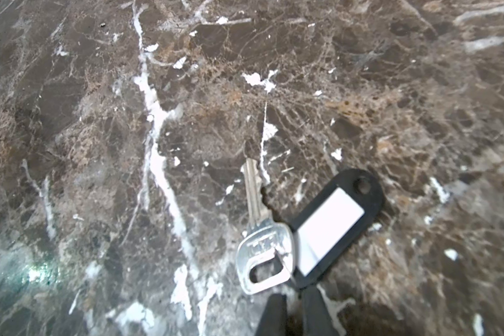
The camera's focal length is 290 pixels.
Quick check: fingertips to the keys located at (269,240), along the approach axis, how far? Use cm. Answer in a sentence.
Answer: The along-axis distance from the fingertips to the keys located at (269,240) works out to 2.1 cm.
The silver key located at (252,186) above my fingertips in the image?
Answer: Yes.
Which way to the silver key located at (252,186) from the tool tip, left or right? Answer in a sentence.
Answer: Compared with the jaws, the silver key located at (252,186) is off to the left.
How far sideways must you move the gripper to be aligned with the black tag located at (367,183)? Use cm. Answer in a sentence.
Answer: Relative to the jaws, the side-to-side position of the black tag located at (367,183) is 2.7 cm right.
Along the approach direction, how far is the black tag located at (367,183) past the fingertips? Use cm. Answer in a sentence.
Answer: Along where the gripper points, the separation between its tips and the black tag located at (367,183) is 3.0 cm.
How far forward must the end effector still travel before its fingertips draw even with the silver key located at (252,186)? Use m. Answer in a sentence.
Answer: In the gripper's forward direction, the gap from the tips to the silver key located at (252,186) measures 0.044 m.
